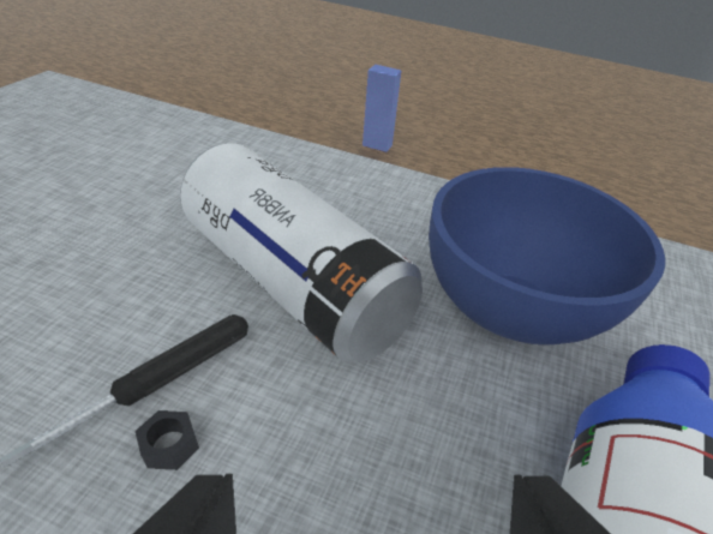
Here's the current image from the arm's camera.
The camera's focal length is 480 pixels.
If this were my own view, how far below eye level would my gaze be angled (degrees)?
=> 40
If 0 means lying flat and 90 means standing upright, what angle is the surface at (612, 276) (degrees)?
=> 65
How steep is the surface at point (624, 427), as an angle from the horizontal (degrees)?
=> 43
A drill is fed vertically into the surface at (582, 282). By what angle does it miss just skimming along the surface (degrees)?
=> 44
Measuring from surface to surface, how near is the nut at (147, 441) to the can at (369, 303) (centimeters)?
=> 6
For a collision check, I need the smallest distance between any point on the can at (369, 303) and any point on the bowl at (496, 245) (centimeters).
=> 1
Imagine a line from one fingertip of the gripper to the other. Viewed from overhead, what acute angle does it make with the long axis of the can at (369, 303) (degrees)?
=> 46
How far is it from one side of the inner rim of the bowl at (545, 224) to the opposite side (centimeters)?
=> 10
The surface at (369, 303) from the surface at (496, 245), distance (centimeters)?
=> 12
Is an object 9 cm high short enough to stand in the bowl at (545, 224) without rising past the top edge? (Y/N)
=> N
